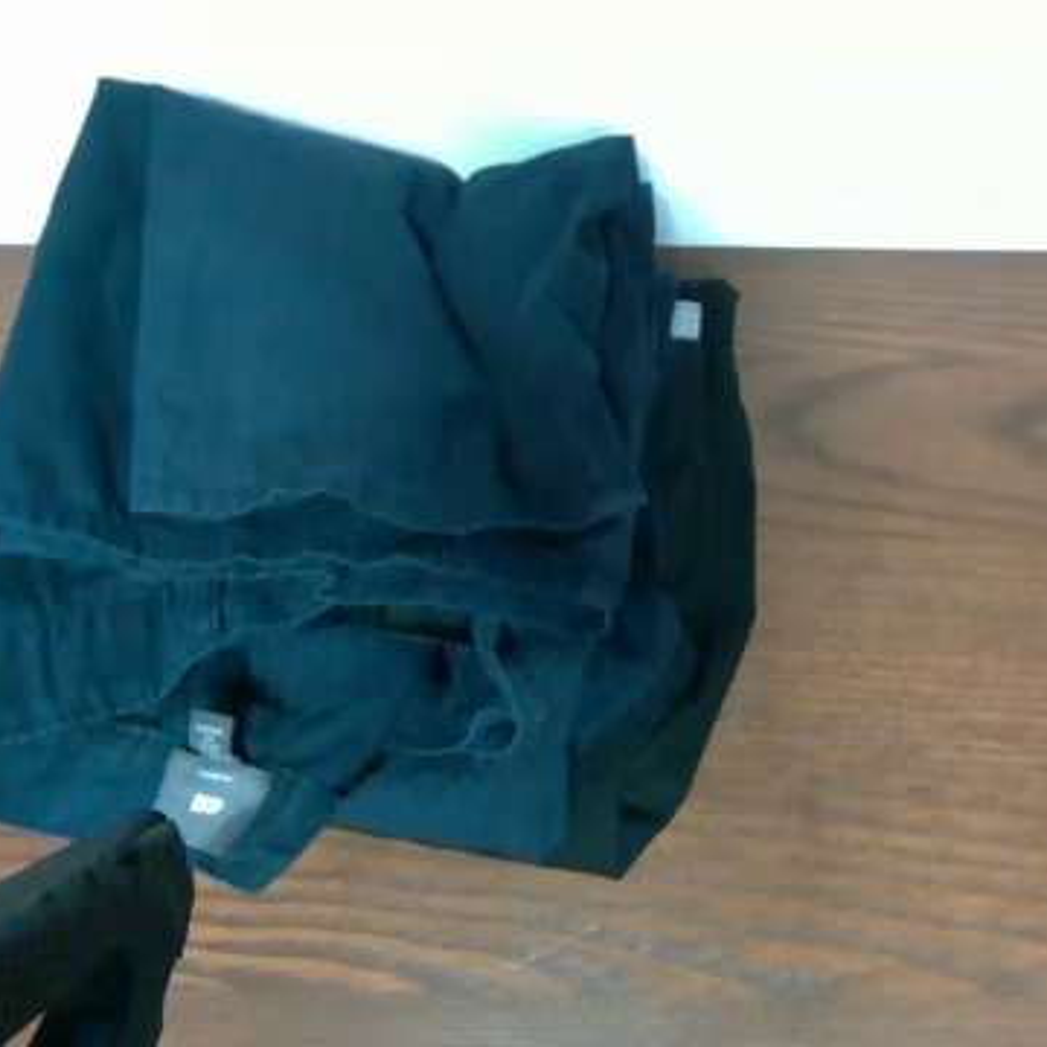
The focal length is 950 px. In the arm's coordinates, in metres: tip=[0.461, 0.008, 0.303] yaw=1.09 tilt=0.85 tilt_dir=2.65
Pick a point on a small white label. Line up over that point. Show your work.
Small white label: at (690, 315)
Going straight down, the gripper lands at: (617, 901)
Error right in the image ~ 0.027 m
Error up in the image ~ 0.238 m
Image right, in the arm's axes = (cos(yaw), sin(yaw)) = (cos(1.09), sin(1.09)) = (0.462, 0.887)
Image up, in the arm's axes = (-sin(yaw), cos(yaw)) = (-0.887, 0.462)
Move = error right * image right + error up * image up = 0.027 * (0.462, 0.887) + 0.238 * (-0.887, 0.462) = (-0.199, 0.134) m
Target = tip + move = (0.461, 0.008) + (-0.199, 0.134) = (0.262, 0.142) m
Length of the move = sqrt((-0.199)**2 + 0.134**2) = 0.240 m
Lined up before the move (within 0.02 m)? 0.240 >= 0.02, so no
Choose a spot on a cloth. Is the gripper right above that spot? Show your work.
Cloth: at (359, 492)
Going straight down, the gripper lands at: (617, 901)
Error right in the image ~ -0.090 m
Error up in the image ~ 0.125 m
Image right, in the arm's axes = (cos(yaw), sin(yaw)) = (cos(1.09), sin(1.09)) = (0.462, 0.887)
Image up, in the arm's axes = (-sin(yaw), cos(yaw)) = (-0.887, 0.462)
Move = error right * image right + error up * image up = -0.090 * (0.462, 0.887) + 0.125 * (-0.887, 0.462) = (-0.152, -0.022) m
Target = tip + move = (0.461, 0.008) + (-0.152, -0.022) = (0.309, -0.014) m
Length of the move = sqrt((-0.152)**2 + (-0.022)**2) = 0.154 m
Lined up (within 0.02 m)? 0.154 >= 0.02, so no
